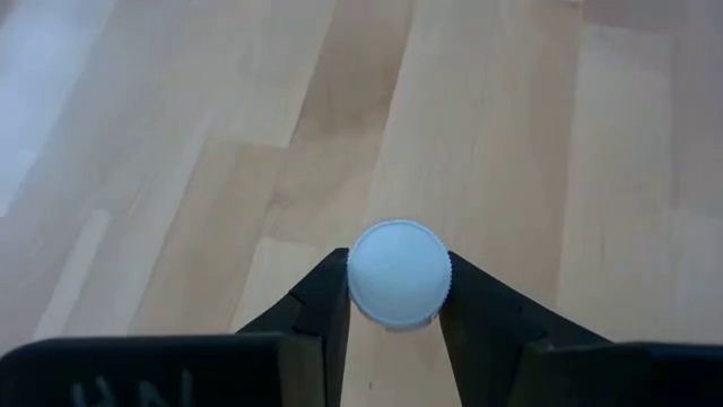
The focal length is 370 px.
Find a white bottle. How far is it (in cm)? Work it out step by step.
Location: (398, 273)
Opposite edges: (399, 219), (399, 329)
Apparent span = 329 - 219 = 110 px
Real span: about 2.9 cm
Depth = focal length * real span / apparent span = 370 * 2.9 / 110 = 9.8 cm
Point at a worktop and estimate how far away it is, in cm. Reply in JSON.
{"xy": [203, 170], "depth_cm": 19.4}
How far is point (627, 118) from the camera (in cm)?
18.4
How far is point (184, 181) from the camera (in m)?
0.193
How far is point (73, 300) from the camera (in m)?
0.178
